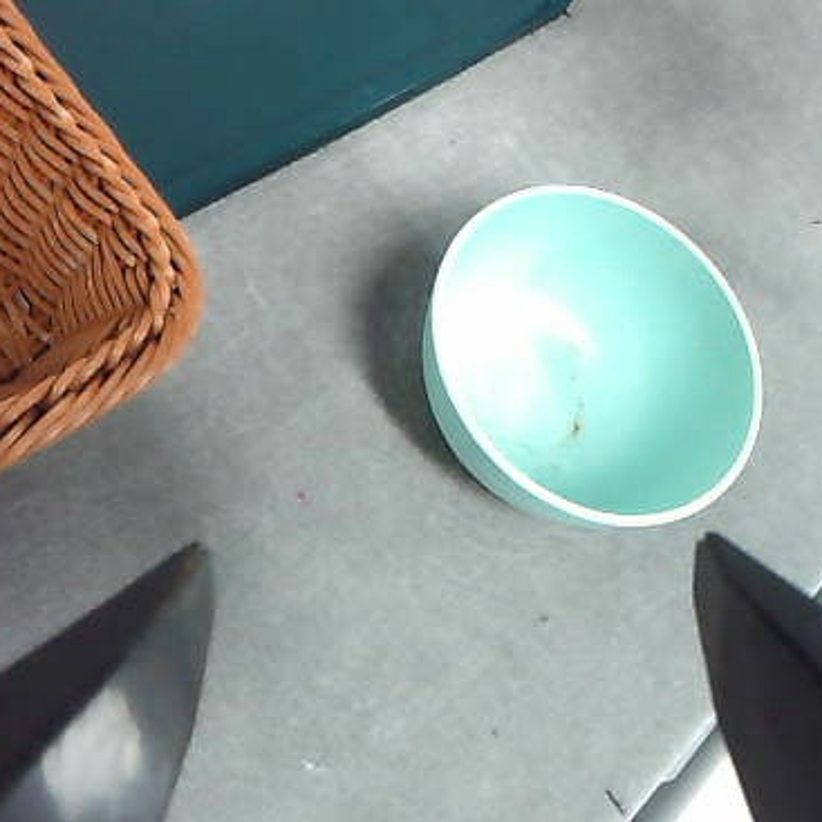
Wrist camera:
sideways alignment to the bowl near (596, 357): right by 0.05 meters
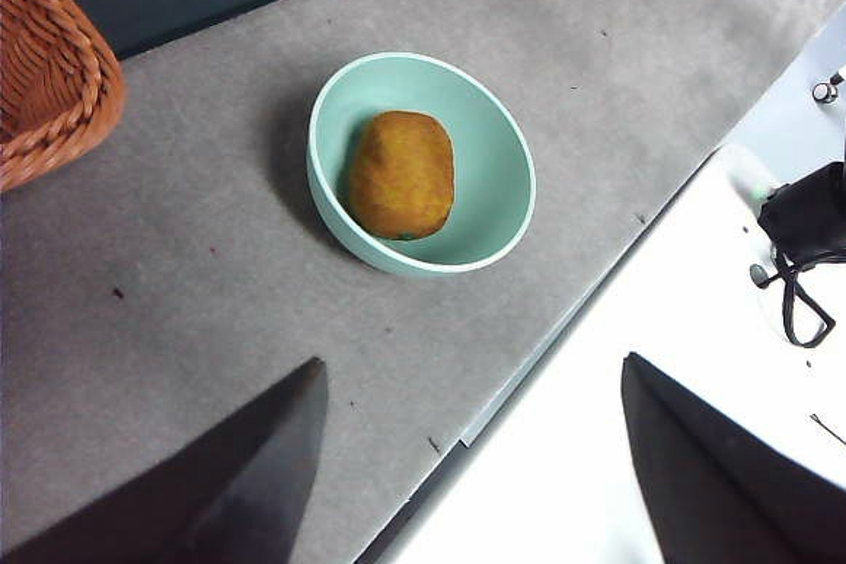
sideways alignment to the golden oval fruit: left by 0.04 meters
